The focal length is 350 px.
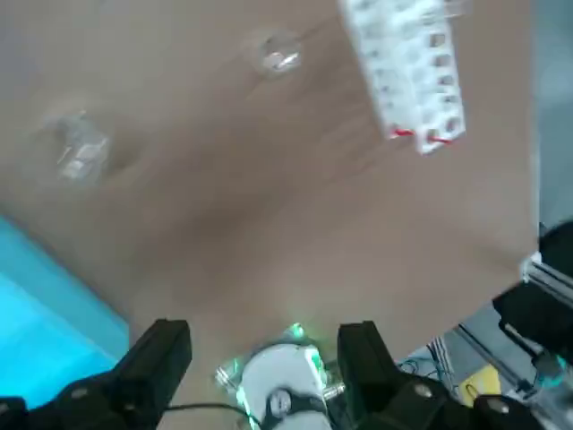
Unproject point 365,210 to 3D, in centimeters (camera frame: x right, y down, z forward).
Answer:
(13.7, -1.5, 62.4)

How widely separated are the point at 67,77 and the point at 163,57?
114 millimetres

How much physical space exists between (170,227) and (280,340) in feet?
1.095

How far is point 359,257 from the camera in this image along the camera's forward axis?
66.7cm

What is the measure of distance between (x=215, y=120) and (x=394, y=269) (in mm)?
460

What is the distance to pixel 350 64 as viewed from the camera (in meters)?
0.504

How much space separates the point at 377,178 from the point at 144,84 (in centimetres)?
38.9

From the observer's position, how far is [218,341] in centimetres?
65.0

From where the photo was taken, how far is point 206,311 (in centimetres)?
61.3

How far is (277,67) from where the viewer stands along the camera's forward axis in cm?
47.5

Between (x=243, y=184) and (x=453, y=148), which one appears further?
(x=453, y=148)

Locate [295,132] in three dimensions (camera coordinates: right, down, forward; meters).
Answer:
(0.010, -0.130, 0.523)

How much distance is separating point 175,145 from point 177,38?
0.134 metres

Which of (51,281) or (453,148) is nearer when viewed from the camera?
(51,281)

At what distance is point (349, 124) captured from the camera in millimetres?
544

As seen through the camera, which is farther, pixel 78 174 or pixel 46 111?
pixel 78 174

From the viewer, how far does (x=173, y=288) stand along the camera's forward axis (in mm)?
573

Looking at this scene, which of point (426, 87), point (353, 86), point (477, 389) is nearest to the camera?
point (426, 87)

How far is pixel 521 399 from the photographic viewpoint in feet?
3.871

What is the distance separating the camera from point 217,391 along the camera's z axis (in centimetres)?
70.7

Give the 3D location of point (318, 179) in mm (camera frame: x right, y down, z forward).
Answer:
(47, -64, 568)

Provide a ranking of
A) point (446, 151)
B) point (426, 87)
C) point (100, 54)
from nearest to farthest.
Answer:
1. point (100, 54)
2. point (426, 87)
3. point (446, 151)

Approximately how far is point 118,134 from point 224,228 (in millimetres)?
202
